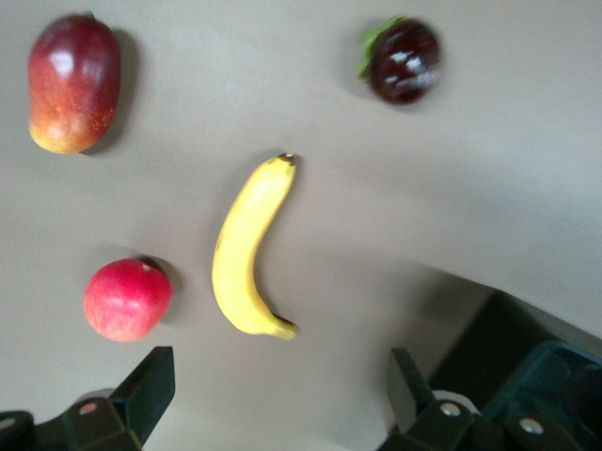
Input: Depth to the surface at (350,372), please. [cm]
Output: around 40.6cm
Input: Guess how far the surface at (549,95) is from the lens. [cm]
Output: around 30.4cm
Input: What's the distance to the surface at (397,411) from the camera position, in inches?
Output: around 5.3in
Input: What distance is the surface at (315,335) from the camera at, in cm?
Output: around 39.6cm
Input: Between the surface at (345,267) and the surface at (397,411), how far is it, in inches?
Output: around 9.3in
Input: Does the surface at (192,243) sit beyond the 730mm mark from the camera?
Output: no
